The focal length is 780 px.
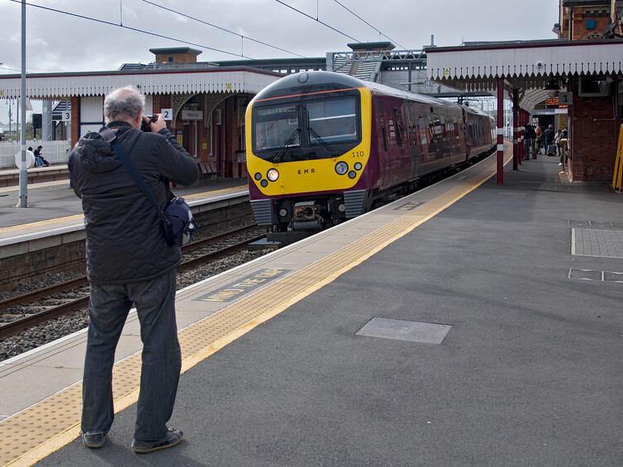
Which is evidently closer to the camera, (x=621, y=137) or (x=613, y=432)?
(x=613, y=432)

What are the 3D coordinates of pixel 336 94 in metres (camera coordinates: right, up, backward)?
(0.43, 2.37, -13.30)

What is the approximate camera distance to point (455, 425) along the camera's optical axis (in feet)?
13.3

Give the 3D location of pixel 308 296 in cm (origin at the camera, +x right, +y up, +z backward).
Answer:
(-2, -56, -694)

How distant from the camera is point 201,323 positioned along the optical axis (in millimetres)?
6046

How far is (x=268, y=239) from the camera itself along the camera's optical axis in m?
14.0

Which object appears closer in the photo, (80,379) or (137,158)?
(137,158)

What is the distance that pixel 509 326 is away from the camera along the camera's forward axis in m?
6.06

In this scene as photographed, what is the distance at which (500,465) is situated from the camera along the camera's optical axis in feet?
11.8

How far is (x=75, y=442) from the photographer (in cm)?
385

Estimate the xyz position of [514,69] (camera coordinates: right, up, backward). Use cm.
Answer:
(489, 396, -1878)

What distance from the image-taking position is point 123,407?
14.1 ft

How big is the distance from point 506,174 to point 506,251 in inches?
593

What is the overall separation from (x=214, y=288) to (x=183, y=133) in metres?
18.5

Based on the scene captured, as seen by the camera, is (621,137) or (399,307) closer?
(399,307)

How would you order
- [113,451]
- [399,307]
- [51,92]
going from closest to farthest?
[113,451] → [399,307] → [51,92]

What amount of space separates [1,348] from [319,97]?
278 inches

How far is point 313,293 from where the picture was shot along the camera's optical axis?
7043mm

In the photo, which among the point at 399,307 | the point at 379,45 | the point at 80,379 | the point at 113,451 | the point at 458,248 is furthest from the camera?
the point at 379,45

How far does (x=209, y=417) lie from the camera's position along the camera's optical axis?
165 inches

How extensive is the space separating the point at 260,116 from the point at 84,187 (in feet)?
32.6

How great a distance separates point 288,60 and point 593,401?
52466 mm

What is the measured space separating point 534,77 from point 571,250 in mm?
15027
